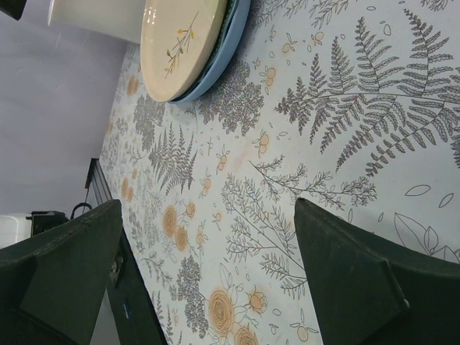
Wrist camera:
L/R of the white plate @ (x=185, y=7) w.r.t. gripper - left
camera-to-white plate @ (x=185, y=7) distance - 34.3 centimetres
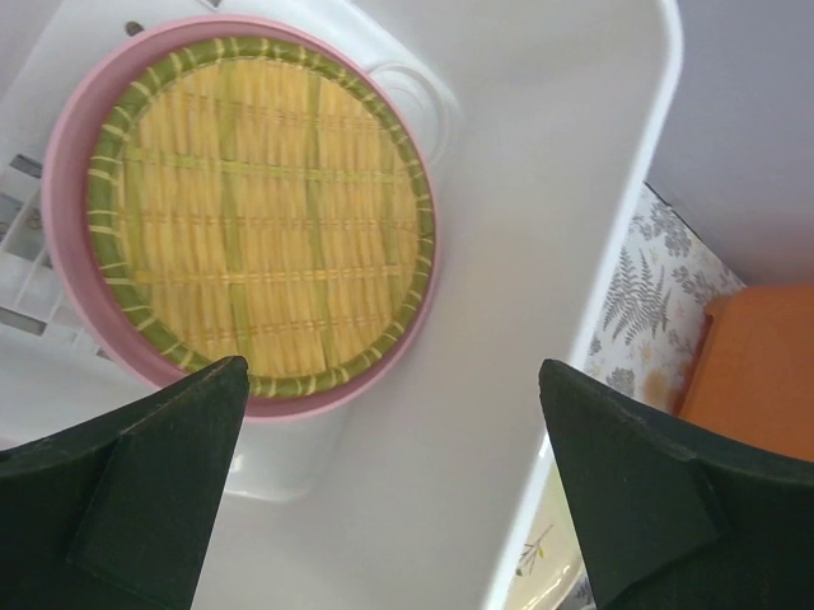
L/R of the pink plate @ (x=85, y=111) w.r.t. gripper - left
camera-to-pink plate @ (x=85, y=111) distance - 19.1 centimetres
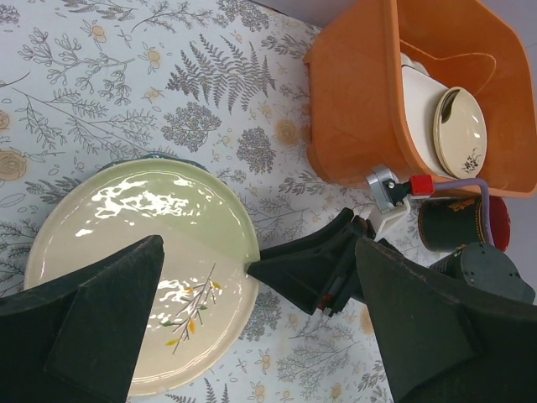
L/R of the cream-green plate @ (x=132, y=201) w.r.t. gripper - left
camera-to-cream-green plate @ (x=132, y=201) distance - 28.8 centimetres
